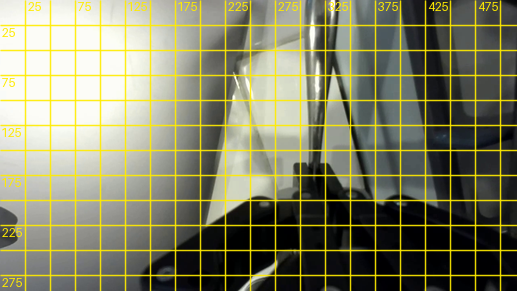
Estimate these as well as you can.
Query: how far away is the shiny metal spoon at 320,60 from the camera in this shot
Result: From the look of it, the shiny metal spoon at 320,60 is 5.7 inches from the camera.
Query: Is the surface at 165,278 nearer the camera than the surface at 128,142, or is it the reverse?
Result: The nearer to the camera, of the surface at 165,278 and the surface at 128,142, is the surface at 165,278.
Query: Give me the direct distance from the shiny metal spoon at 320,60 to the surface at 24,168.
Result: The straight-line distance between the shiny metal spoon at 320,60 and the surface at 24,168 is 6.9 inches.
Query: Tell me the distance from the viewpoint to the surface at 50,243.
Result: Measured from the camera, the surface at 50,243 is 7.4 inches away.
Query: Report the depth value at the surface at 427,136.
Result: The surface at 427,136 has a depth from the camera of 7.6 inches.
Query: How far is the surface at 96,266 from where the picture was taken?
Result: In this image, the depth of the surface at 96,266 is roughly 7.8 inches.
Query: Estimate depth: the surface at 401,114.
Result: The distance between the lens and the surface at 401,114 is 7.5 inches.
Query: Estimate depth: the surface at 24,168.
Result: The depth at the surface at 24,168 is 6.7 inches.
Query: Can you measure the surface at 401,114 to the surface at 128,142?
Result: The 3D distance between the surface at 401,114 and the surface at 128,142 comes to 6.7 inches.
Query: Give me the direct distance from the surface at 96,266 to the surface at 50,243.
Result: A string stretched from the surface at 96,266 to the surface at 50,243 would measure 1.2 inches.
